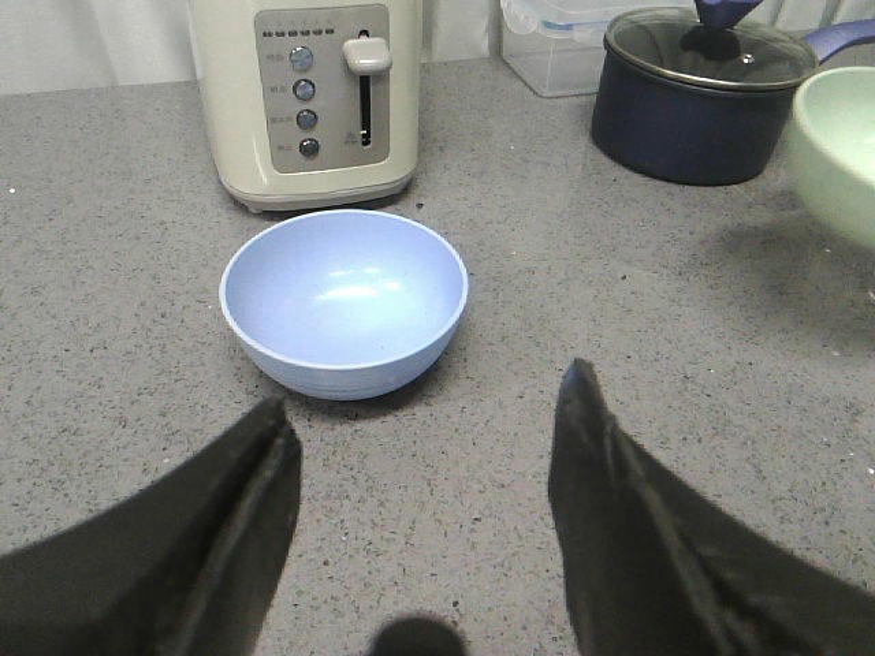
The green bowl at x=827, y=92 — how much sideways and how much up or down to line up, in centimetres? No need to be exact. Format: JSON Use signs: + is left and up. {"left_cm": -23, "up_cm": 5}
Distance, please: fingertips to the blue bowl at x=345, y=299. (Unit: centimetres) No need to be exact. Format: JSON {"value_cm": 31}
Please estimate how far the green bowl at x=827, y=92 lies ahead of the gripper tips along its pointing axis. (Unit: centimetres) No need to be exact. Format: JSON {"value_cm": 31}
